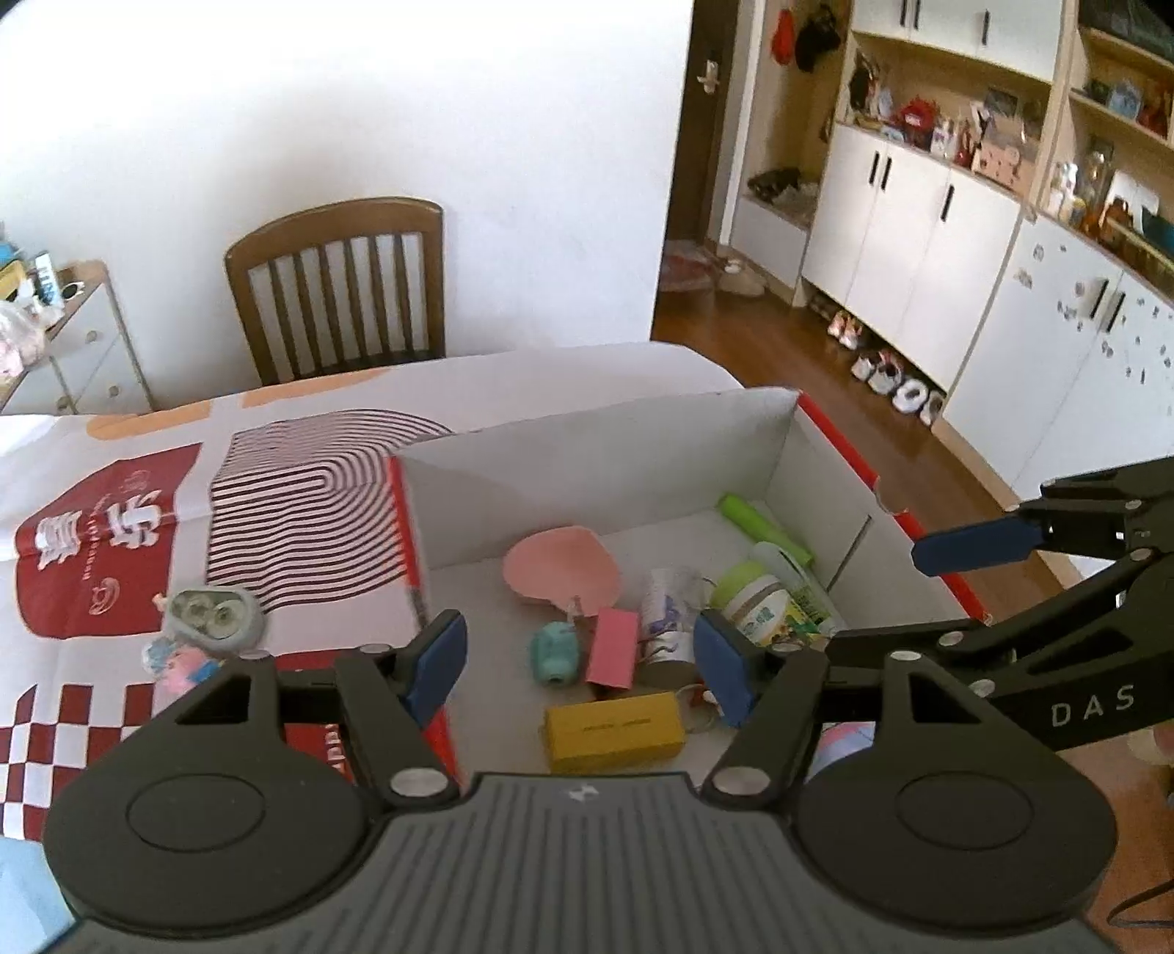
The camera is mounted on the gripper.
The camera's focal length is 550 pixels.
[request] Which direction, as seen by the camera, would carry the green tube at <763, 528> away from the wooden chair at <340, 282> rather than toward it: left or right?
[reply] right
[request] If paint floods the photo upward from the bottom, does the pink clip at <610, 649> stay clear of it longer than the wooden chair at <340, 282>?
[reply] no
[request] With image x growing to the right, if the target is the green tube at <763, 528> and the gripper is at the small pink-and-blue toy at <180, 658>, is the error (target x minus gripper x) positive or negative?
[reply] positive
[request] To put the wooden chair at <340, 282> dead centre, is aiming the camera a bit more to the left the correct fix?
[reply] yes
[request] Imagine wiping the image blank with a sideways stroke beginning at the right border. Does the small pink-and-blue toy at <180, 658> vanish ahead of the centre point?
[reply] no
